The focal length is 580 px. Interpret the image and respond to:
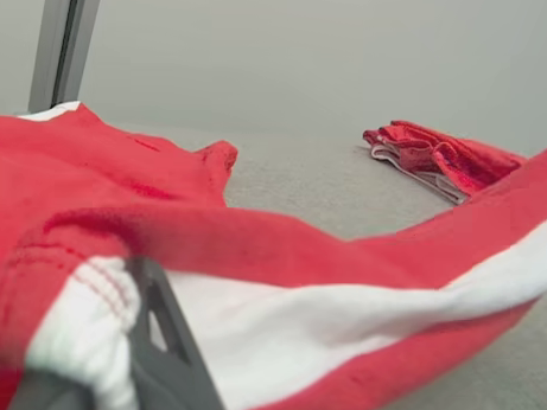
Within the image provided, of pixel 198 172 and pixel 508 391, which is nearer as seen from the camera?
pixel 508 391

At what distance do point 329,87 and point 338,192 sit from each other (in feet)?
1.693

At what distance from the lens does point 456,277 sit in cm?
18.8

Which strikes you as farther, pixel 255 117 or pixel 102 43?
pixel 255 117

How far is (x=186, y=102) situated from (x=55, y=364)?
784 millimetres

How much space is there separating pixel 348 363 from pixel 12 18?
63.6 centimetres

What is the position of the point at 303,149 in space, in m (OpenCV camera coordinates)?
(0.023, -0.048, 0.539)

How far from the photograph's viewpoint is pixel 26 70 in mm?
680

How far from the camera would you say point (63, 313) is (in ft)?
0.246

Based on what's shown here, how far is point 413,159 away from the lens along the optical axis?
557 mm

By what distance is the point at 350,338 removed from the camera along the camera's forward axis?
0.150m

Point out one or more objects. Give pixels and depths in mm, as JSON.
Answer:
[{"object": "garment", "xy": [380, 302], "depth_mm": 154}]

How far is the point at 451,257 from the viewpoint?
19.5cm

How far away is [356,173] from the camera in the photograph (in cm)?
52.3

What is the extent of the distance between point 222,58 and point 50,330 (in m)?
0.781

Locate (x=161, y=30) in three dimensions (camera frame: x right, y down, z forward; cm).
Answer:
(-14.3, -22.6, 74.9)

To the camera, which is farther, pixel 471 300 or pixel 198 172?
pixel 198 172

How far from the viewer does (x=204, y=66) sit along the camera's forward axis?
0.814m
